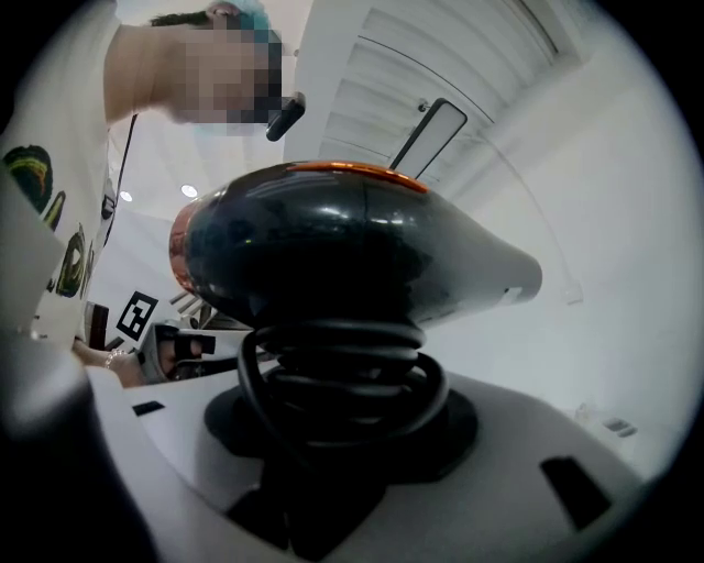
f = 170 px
Q: Depth of pixel (416, 147) from the viewer?
A: Maybe 0.727m.
Q: Depth of pixel (470, 208) from the viewer?
A: Maybe 1.013m.
Q: Depth of pixel (351, 138) from the viewer?
A: Maybe 0.953m.
Q: Depth of pixel (496, 218) from the viewer?
A: Maybe 0.828m.
